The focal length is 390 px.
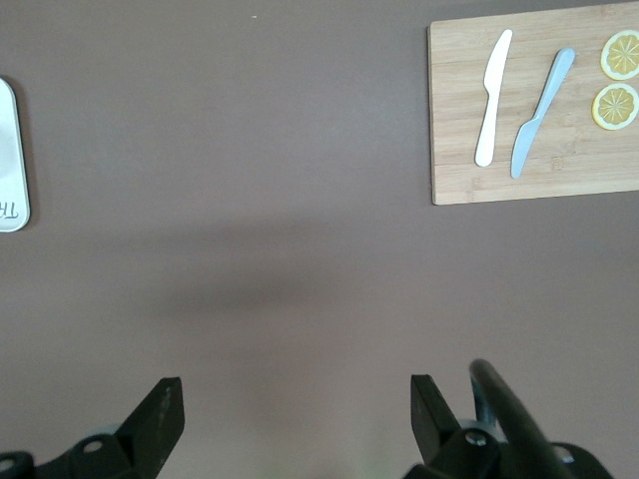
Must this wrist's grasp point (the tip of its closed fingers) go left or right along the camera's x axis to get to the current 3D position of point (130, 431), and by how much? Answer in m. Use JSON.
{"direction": "left", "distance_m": 0.046}

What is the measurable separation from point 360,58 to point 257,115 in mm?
159

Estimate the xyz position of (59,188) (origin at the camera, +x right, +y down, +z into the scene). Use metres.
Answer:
(-0.385, -0.078, 0.561)

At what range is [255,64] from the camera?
52.0cm

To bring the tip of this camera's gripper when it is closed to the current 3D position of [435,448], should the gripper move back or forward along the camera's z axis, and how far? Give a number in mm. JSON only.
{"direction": "back", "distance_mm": 47}

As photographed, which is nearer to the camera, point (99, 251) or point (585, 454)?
point (585, 454)

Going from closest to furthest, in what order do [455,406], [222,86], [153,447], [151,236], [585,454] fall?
[585,454]
[153,447]
[222,86]
[151,236]
[455,406]

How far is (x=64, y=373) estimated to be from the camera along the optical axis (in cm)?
62.1

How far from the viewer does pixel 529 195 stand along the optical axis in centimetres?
53.7

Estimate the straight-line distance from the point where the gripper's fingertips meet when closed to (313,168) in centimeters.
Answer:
41.4

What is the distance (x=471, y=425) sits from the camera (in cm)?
11.7

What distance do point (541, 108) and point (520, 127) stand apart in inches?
1.40

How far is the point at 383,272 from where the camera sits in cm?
57.0

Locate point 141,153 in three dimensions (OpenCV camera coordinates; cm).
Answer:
(-25.8, -12.5, 54.8)

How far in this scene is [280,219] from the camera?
560 mm

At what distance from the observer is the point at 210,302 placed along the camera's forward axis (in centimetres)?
58.8

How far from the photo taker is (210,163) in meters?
0.55

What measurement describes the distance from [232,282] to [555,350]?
50.2cm

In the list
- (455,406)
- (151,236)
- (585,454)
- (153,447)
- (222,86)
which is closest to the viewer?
(585,454)

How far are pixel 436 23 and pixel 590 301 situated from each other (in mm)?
454

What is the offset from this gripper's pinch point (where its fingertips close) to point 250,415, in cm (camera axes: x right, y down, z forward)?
(-10.7, 22.4, 46.1)

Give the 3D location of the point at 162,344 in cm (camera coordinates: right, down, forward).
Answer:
(-25.2, 16.3, 60.5)

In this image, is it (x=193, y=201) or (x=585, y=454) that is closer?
(x=585, y=454)

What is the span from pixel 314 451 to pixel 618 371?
0.49 meters

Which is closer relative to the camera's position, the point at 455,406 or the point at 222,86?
the point at 222,86

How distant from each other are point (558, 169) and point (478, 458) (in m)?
0.54

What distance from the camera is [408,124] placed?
0.53m
